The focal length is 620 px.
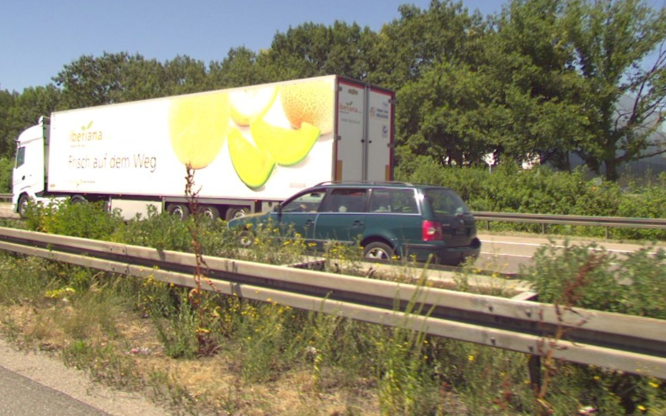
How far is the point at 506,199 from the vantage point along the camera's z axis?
9524mm

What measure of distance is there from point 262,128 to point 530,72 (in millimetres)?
25057

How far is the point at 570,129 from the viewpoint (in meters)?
35.4

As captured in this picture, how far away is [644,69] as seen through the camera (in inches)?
1580

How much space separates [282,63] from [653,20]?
2393 cm

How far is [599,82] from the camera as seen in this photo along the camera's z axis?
35.2 meters

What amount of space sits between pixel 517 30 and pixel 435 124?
85.2 ft

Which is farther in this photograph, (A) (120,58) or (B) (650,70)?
(A) (120,58)

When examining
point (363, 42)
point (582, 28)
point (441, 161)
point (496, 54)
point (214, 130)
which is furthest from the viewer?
point (363, 42)

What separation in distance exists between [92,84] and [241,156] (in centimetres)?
5326

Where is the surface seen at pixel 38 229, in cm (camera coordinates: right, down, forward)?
(-356, 26, 724)

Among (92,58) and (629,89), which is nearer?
(629,89)

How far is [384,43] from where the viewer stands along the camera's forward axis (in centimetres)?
4775

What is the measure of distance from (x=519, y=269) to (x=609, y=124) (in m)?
32.9

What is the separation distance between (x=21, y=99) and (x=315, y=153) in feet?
234

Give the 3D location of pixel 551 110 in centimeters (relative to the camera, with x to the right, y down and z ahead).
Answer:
(1132, -499, 3328)

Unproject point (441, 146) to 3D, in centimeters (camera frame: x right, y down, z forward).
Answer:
(241, -136, 1424)

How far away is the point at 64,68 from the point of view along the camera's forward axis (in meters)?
62.8

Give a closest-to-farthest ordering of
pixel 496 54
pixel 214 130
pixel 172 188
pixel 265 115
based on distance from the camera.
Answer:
pixel 265 115
pixel 214 130
pixel 172 188
pixel 496 54

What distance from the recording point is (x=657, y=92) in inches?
1385

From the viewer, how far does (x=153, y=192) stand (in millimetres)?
18603

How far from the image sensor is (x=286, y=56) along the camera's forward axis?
46.0 metres

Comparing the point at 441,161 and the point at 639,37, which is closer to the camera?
the point at 441,161
